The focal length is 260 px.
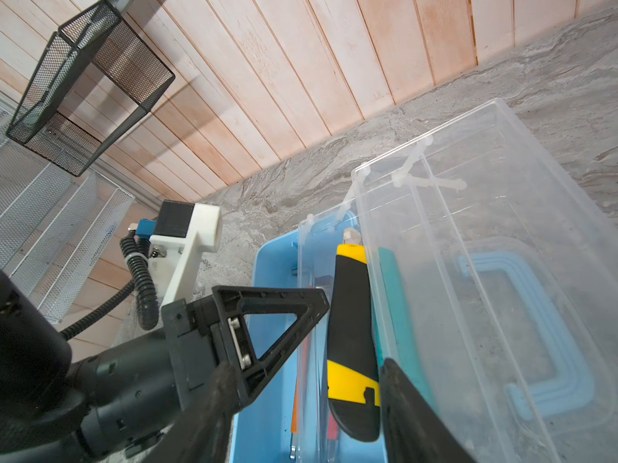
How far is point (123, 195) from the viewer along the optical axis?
68.3 cm

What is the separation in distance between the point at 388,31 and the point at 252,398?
1.660 ft

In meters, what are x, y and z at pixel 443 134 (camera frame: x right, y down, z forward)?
(0.113, -0.077, 0.219)

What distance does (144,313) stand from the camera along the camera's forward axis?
0.551 ft

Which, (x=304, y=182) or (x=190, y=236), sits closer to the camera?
(x=190, y=236)

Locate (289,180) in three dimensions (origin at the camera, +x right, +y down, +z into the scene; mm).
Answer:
(-42, -103, 551)

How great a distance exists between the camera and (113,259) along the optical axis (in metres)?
0.74

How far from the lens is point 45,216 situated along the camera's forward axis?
2.011ft

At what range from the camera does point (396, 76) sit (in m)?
0.47

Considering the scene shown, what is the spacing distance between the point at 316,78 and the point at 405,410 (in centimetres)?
52.8

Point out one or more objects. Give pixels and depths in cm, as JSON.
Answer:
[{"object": "light-blue handle", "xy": [569, 390], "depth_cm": 19.7}]

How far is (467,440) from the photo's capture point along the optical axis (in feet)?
0.63

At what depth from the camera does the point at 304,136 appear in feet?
1.94

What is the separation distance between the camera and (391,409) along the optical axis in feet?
0.27

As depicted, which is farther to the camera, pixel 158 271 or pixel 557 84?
pixel 557 84

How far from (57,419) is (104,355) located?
0.03m

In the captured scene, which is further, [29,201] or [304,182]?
[29,201]
